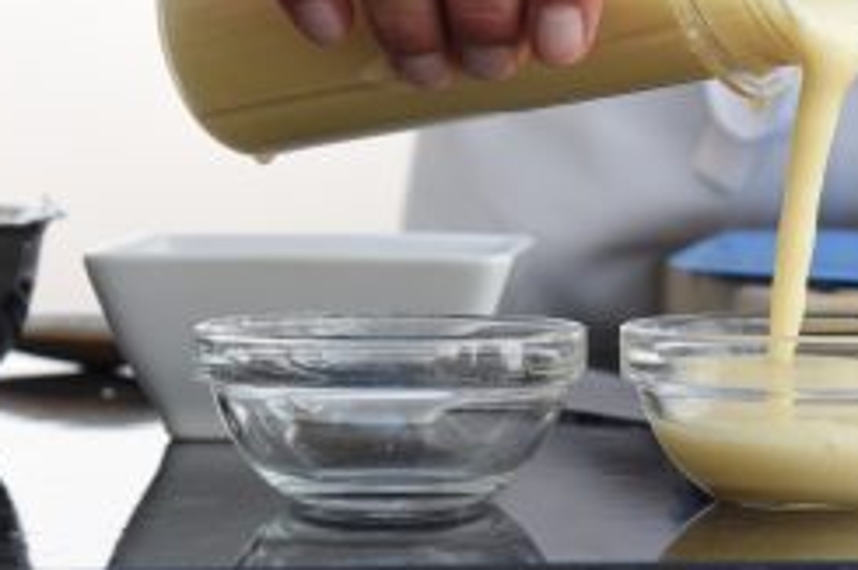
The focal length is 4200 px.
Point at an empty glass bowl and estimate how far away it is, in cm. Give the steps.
Position in the image: (386, 407)
Edge pixels: (218, 407), (562, 403)
Apparent size = sqrt((562 - 218)^2 + (407 - 403)^2) = 344 px
Actual size: about 8.1 cm
Distance = focal length * actual size / apparent size = 4200 * 8.1 / 344 = 98.9 cm
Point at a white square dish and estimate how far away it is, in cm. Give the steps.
Position in the image: (278, 285)
Edge pixels: (110, 323), (527, 246)
Apparent size = sqrt((527 - 110)^2 + (323 - 246)^2) = 424 px
Actual size: about 11.3 cm
Distance = focal length * actual size / apparent size = 4200 * 11.3 / 424 = 111.9 cm
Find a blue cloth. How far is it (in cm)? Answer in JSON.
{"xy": [845, 260], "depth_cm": 132.0}
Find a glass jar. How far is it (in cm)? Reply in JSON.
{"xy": [663, 5], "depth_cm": 102.3}
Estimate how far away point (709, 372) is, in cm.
102.1
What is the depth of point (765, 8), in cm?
103.5
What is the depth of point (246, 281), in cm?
111.6
